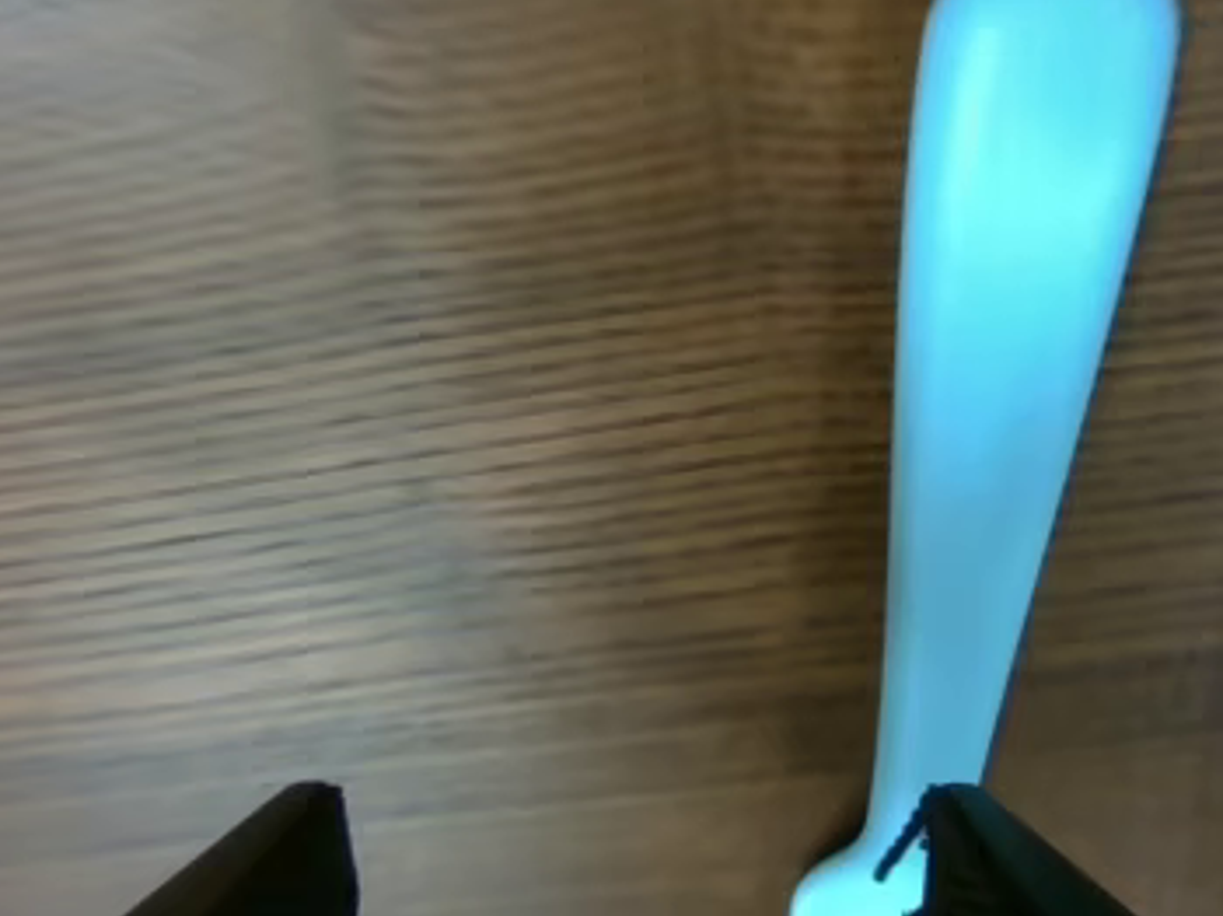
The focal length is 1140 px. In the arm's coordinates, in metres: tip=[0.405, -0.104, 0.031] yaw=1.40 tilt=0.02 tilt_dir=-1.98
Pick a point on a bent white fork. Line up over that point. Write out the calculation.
Bent white fork: at (1050, 43)
Spot straight below the gripper: (646, 577)
Offset right in the picture ~ 0.034 m
Offset up in the picture ~ 0.060 m
Picture right, in the arm's axes = (cos(yaw), sin(yaw)) = (cos(1.40), sin(1.40)) = (0.170, 0.985)
Picture up, in the arm's axes = (-sin(yaw), cos(yaw)) = (-0.985, 0.170)
Move = offset right * picture right + offset up * picture up = 0.034 * (0.170, 0.985) + 0.060 * (-0.985, 0.170) = (-0.053, 0.044) m
New position = tip + move = (0.405, -0.104) + (-0.053, 0.044) = (0.352, -0.060) m
Length of the move = sqrt((-0.053)**2 + 0.044**2) = 0.069 m
Lined up before the move (within 0.02 m)? 0.069 >= 0.02, so no
